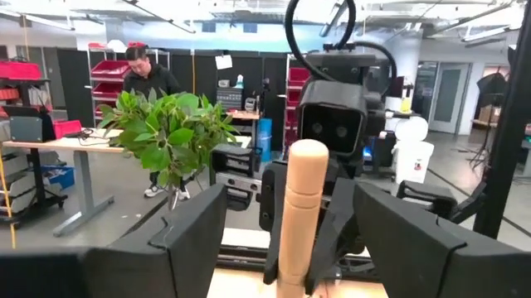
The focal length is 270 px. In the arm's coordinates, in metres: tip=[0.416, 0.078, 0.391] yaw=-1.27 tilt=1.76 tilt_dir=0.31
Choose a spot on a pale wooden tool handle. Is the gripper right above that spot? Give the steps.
Pale wooden tool handle: pixel (309, 150)
Going straight down, the gripper lands at: (292, 198)
Gap right in the image ≈ 0.005 m
Gap up in the image ≈ 0.004 m
Image right, in the arm's axes = (cos(yaw), sin(yaw)) = (cos(-1.27), sin(-1.27)) = (0.296, -0.955)
Image up, in the arm's axes = (-sin(yaw), cos(yaw)) = (0.955, 0.296)
Move = gap right × image right + gap up × image up = 0.005 × (0.296, -0.955) + 0.004 × (0.955, 0.296) = (0.005, -0.004) m
New position = tip + move = (0.416, 0.078) + (0.005, -0.004) = (0.421, 0.074) m
Distance to move = √(0.005² + (-0.004)²) = 0.006 m
Lined up (within 0.02 m)? 0.006 < 0.02, so yes
